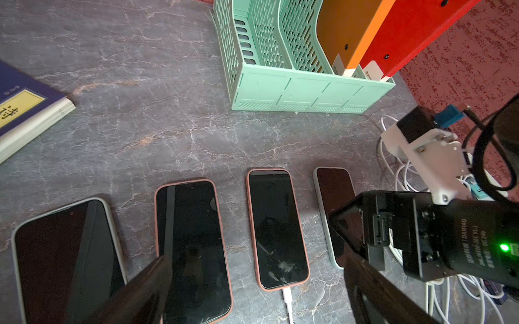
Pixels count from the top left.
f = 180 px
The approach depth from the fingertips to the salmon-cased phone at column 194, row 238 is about 9.3 centimetres.
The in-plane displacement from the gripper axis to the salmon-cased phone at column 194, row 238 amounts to 7.6 centimetres left and 8.9 centimetres down.
